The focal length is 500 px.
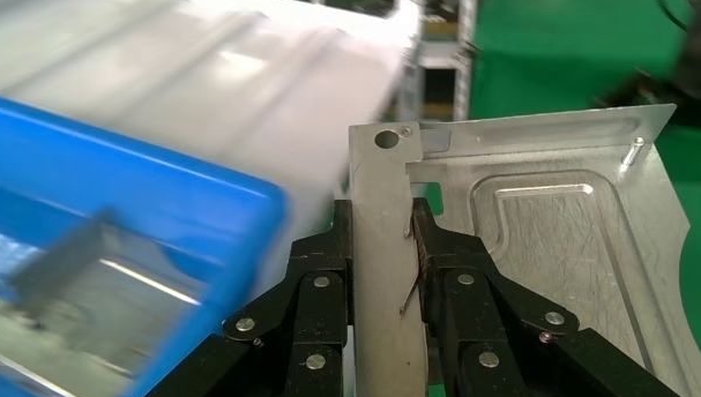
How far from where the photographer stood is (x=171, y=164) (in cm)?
29.7

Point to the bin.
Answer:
(86,210)

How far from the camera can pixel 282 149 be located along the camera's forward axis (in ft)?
1.393

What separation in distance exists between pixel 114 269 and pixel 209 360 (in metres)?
0.246

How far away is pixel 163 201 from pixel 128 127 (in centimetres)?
16.3

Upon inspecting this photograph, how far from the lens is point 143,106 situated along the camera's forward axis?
470 millimetres

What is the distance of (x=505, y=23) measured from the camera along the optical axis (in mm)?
1392

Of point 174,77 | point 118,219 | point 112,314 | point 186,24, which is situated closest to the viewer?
point 112,314

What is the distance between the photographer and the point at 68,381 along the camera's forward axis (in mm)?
243

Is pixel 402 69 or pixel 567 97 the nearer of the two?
pixel 402 69

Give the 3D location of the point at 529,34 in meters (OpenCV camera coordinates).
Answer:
(0.468, -0.431, 1.321)

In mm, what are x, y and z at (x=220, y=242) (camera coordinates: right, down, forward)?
(-83, 28, 317)

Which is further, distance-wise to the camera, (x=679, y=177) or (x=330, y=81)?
(x=679, y=177)

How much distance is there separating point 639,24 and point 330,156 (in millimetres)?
1287

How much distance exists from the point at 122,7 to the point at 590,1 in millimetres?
1369

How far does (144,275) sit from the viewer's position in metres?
0.311

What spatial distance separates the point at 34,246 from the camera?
0.326m

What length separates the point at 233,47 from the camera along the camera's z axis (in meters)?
0.565
